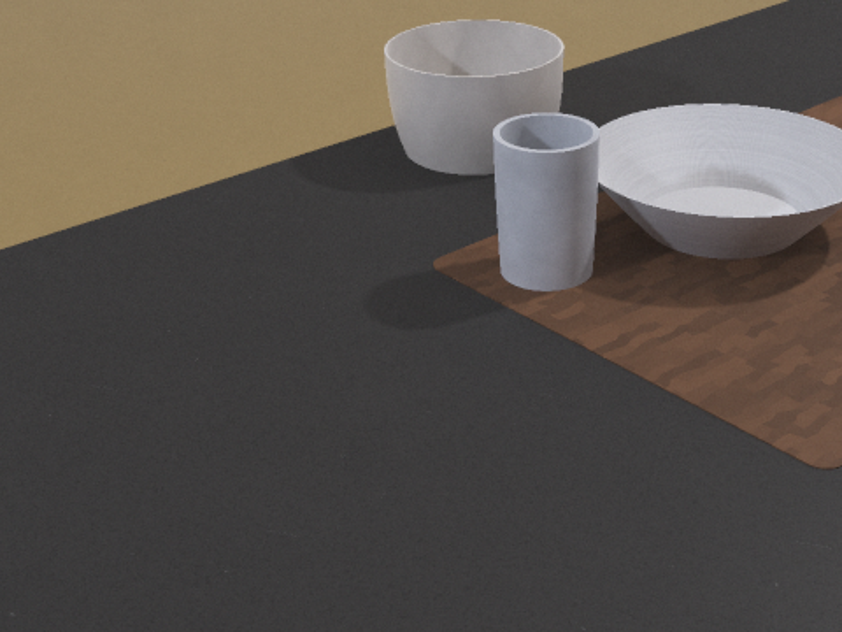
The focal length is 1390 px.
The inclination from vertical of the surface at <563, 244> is 2 deg.
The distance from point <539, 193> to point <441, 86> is 21 centimetres.
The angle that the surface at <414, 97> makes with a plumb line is 3 deg.
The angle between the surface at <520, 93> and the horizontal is 88 deg.
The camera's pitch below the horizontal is 29 deg.
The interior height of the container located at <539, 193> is 9 centimetres.
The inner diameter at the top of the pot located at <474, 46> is 14 centimetres.
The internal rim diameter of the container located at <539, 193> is 6 centimetres.
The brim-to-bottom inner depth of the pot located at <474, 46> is 8 centimetres.
